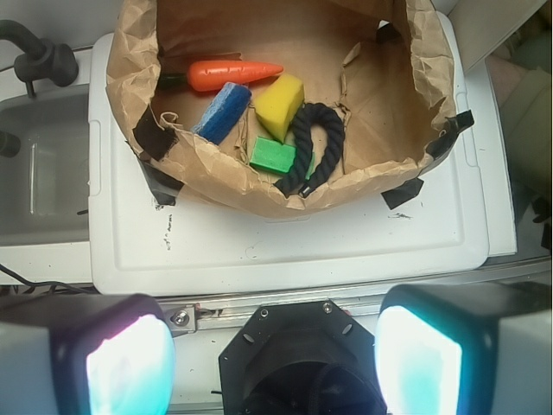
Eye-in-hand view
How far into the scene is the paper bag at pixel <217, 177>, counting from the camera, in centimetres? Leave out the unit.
17.5
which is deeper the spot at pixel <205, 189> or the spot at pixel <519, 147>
spot at pixel <519, 147>
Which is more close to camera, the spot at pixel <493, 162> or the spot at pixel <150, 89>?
spot at pixel <150, 89>
